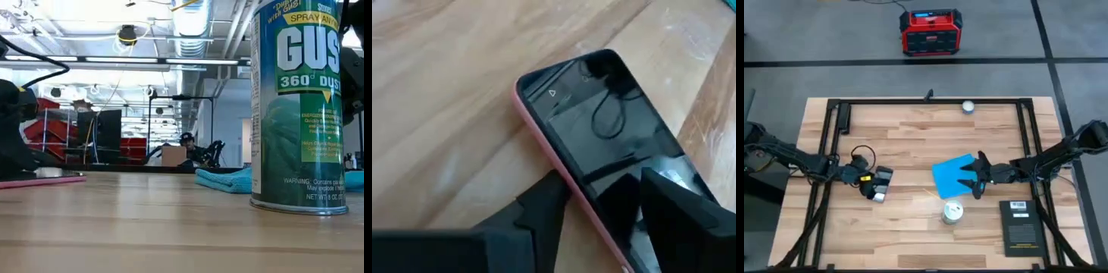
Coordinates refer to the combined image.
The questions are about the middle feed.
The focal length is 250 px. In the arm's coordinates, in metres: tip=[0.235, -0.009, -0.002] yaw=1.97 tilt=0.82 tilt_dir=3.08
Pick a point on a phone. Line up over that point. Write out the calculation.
Phone: at (601, 137)
Going straight down, the gripper lands at: (603, 181)
Offset right in the picture ≈ -0.007 m
Offset up in the picture ≈ 0.016 m
Picture right, in the arm's axes = (cos(yaw), sin(yaw)) = (cos(1.97), sin(1.97)) = (-0.389, 0.921)
Picture up, in the arm's axes = (-sin(yaw), cos(yaw)) = (-0.921, -0.389)
Move = offset right × picture right + offset up × picture up = -0.007 × (-0.389, 0.921) + 0.016 × (-0.921, -0.389) = (-0.012, -0.013) m
New position = tip + move = (0.235, -0.009) + (-0.012, -0.013) = (0.223, -0.022) m
Distance to move = √((-0.012)² + (-0.013)²) = 0.018 m
Lined up to begin with (within 0.02 m)? 0.018 < 0.02, so yes
